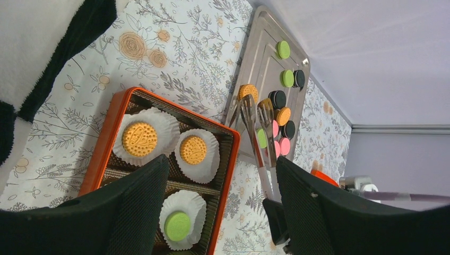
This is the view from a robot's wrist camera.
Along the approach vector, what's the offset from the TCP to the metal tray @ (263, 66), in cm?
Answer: 37.1 cm.
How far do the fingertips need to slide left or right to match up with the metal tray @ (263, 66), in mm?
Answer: 88 mm right.
